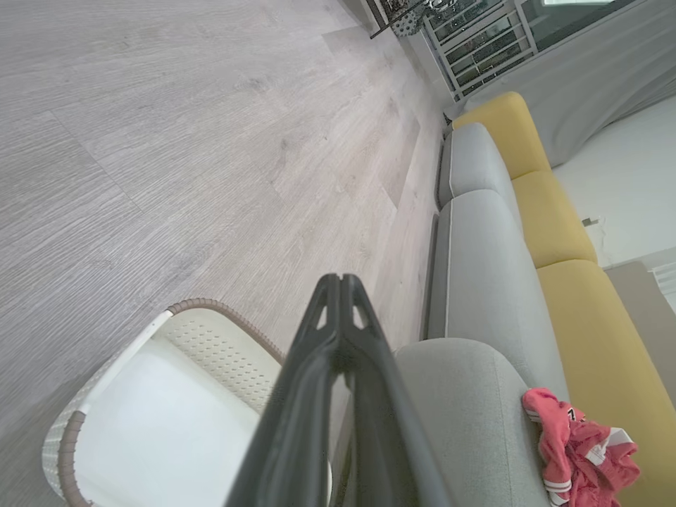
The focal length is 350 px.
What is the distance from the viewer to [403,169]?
5.650ft

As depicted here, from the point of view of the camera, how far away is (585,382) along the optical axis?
4.258 ft

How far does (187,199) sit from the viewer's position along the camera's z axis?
61.8 cm

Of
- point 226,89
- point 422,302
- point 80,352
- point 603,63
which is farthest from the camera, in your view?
point 603,63

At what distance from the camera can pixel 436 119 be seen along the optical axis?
2965 millimetres

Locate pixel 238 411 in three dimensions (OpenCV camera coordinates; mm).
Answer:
(-143, 226, 500)

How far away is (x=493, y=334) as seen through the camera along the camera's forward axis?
1001 mm

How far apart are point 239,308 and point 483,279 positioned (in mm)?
913

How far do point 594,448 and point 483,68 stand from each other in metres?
3.863

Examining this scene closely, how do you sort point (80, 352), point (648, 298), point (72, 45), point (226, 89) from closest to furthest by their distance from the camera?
point (80, 352) → point (72, 45) → point (226, 89) → point (648, 298)

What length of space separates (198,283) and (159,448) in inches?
9.94

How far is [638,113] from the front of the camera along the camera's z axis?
10.132ft

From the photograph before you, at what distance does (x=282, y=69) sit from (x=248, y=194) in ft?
1.792

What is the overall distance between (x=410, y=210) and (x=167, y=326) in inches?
52.31

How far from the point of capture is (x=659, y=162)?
2.454 m

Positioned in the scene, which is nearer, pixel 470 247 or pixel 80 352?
pixel 80 352

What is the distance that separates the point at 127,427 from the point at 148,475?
0.193 feet

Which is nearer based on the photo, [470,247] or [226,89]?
[226,89]

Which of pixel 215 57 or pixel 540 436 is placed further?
pixel 215 57

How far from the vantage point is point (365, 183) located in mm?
1278

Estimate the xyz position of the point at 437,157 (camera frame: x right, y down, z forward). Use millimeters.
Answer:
(731, -712, 2486)

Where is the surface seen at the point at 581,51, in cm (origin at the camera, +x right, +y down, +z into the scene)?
(220.9, -184.3, 290.7)

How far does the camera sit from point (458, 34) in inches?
132.88
